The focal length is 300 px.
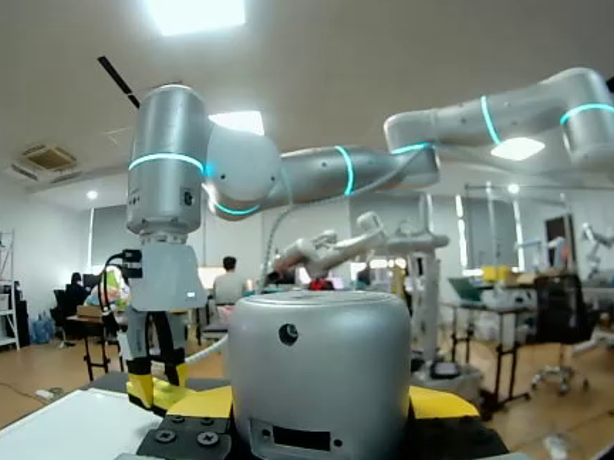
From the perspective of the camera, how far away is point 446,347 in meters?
2.793

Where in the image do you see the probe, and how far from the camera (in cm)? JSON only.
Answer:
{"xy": [321, 406], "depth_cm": 6.3}

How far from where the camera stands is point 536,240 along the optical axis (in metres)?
3.990

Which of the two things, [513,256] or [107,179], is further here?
[513,256]

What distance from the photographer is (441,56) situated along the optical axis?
1962mm

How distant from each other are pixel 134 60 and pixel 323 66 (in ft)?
5.070

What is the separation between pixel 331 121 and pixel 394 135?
2.761 meters

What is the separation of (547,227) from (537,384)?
3.861 metres

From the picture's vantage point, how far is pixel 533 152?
3.359 metres

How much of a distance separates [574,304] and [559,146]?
9.482 feet

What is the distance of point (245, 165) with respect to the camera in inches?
15.46

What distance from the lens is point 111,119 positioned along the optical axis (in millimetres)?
2552

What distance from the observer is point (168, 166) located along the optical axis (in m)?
0.314

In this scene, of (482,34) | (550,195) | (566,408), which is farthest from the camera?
(550,195)

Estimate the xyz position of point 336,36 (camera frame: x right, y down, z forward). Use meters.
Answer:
(0.184, -1.435, 1.875)

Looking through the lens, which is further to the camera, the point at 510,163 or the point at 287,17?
the point at 510,163

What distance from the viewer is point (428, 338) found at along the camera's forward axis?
1947mm

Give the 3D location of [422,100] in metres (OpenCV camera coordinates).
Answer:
(1.120, -1.326, 2.653)
